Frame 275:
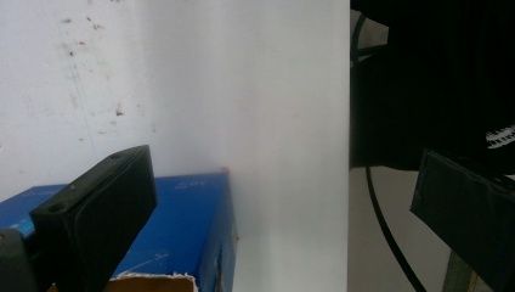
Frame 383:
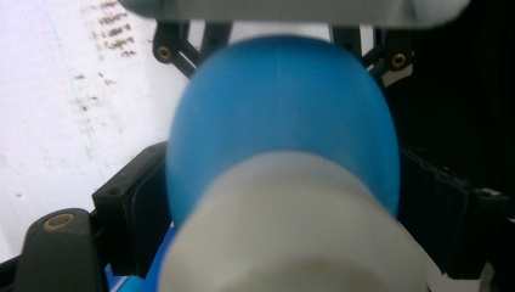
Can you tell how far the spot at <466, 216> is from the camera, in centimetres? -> 6.6 centimeters
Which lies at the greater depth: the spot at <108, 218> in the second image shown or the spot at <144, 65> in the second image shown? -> the spot at <144, 65> in the second image shown
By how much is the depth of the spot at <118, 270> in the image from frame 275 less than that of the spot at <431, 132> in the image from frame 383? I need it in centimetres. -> 20.9 centimeters
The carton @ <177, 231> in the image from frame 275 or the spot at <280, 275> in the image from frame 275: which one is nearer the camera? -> the carton @ <177, 231> in the image from frame 275
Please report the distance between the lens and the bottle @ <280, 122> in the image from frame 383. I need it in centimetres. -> 6.8 centimeters
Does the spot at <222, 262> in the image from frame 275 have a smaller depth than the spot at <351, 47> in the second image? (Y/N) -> N
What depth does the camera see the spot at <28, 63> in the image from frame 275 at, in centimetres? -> 28.0 centimeters
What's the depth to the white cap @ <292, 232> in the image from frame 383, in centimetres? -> 5.1 centimeters
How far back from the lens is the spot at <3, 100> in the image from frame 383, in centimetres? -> 27.9 centimeters
